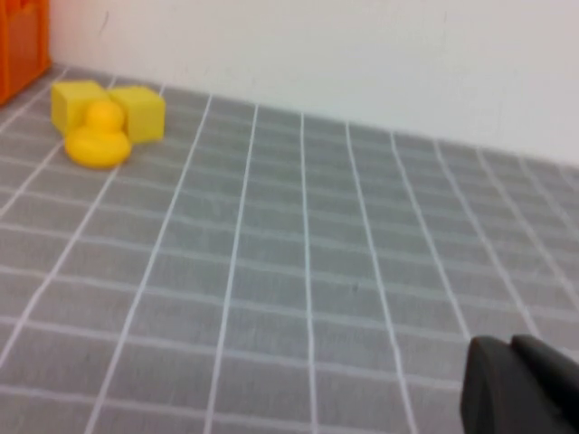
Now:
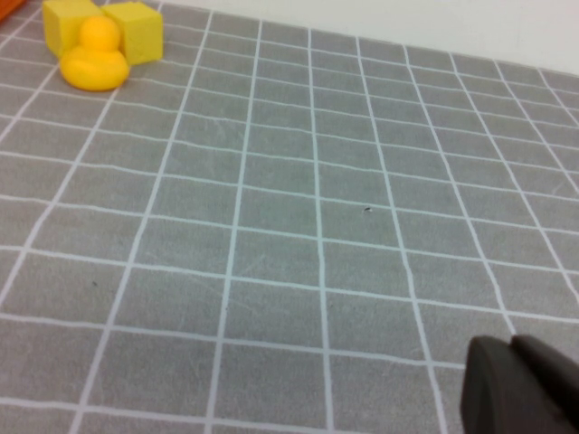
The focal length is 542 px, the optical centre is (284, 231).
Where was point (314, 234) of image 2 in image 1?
[304, 310]
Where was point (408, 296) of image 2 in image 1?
[395, 371]
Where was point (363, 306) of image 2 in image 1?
[351, 384]
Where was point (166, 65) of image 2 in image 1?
[166, 145]
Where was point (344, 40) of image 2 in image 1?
[334, 125]
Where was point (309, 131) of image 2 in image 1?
[301, 211]
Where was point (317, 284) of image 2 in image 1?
[306, 359]
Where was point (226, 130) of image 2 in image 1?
[221, 208]
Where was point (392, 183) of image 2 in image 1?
[379, 262]
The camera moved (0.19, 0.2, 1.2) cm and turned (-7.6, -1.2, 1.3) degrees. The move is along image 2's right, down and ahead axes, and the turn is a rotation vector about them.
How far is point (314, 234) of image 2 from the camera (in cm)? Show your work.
Same point in image 1: (304, 310)
Lens distortion: small
Corrected for the turn = (304, 310) rotated by (7.6, 1.2, -1.3) degrees = (316, 237)
Shift in y = 237 - 234 = 3 px, too small to triangulate
Depth by eye ≈ 31.9 cm
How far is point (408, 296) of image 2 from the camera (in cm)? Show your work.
Same point in image 1: (395, 371)
Lens distortion: small
Corrected for the turn = (395, 371) rotated by (7.6, 1.2, -1.3) degrees = (406, 294)
Shift in x = 406 - 408 = -2 px, too small to triangulate
Depth by eye ≈ 29.2 cm
